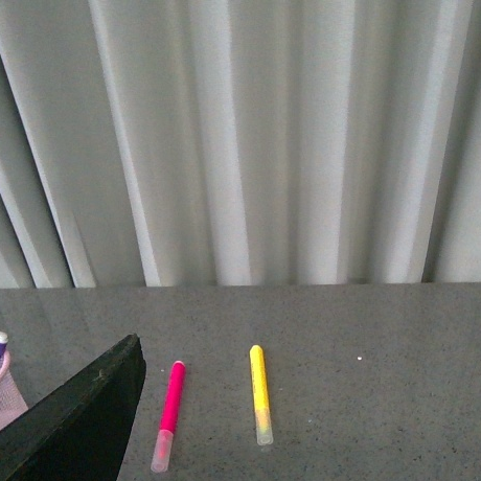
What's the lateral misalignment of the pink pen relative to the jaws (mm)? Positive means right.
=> -116
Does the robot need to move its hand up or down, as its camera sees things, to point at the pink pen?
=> down
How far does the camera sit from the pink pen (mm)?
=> 430
